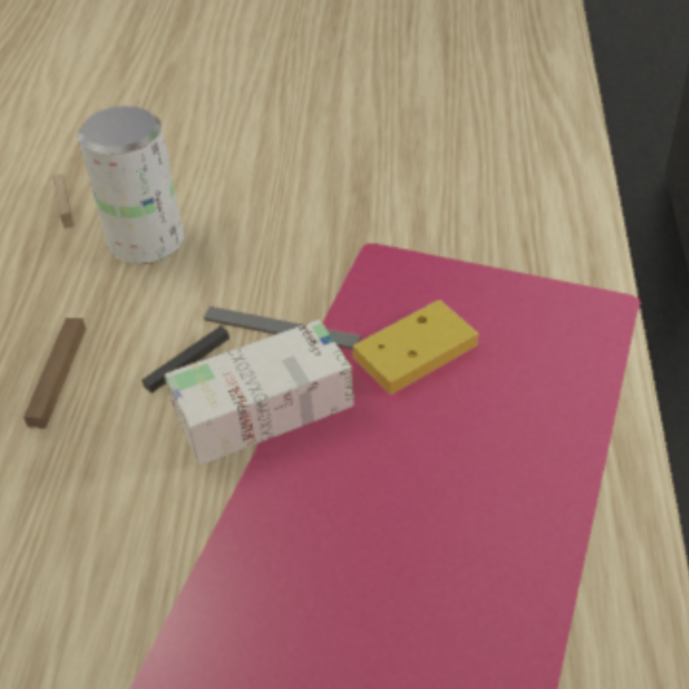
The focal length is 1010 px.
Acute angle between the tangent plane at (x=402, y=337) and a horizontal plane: 0 deg
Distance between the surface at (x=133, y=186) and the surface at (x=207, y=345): 5.7 inches
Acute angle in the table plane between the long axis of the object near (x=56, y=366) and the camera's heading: 9 deg
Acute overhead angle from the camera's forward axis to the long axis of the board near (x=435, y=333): 58 deg
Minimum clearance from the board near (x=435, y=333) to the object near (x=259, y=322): 0.2 inches
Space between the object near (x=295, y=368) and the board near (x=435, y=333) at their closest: 0.9 inches
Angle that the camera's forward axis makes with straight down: 45 deg
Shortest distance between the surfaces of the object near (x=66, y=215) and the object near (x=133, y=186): 1.5 inches
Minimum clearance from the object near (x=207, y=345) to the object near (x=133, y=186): 4.2 inches
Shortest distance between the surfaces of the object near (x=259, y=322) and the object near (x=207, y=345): 0.4 inches
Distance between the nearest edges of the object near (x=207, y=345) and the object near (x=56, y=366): 2.4 inches
